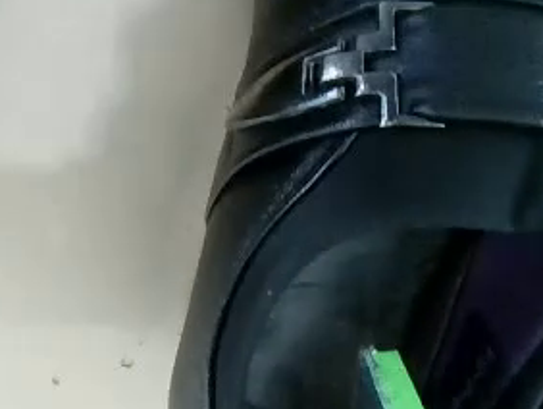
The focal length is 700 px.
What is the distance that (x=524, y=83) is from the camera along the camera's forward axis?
11.2 centimetres

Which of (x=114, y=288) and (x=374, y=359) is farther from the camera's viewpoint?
(x=114, y=288)

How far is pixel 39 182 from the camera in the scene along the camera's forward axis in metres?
0.20

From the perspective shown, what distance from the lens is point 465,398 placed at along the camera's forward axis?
0.16 metres

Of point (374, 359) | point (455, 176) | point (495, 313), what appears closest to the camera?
point (455, 176)

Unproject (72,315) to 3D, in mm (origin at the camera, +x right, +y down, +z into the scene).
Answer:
(-63, 36, 216)

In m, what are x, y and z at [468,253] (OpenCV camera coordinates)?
(0.048, 0.011, 0.165)

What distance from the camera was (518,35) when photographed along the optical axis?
0.378 ft

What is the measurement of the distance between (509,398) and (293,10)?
9.5 cm

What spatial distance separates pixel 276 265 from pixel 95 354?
0.12m

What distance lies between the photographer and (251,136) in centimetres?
13.6

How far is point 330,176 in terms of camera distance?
0.391 feet

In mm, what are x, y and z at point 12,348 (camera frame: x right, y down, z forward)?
(-86, 48, 218)

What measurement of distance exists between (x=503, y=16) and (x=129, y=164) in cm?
11.8

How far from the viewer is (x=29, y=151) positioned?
7.58 inches

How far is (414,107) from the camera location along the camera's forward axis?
11.4 centimetres

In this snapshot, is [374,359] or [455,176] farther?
[374,359]

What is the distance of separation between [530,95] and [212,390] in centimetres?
8.1

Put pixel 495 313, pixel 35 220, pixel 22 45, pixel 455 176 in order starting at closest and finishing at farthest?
pixel 455 176 < pixel 495 313 < pixel 22 45 < pixel 35 220

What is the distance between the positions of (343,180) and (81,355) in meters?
0.14

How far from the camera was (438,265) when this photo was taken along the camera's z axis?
0.571 feet

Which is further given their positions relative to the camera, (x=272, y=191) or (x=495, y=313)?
(x=495, y=313)
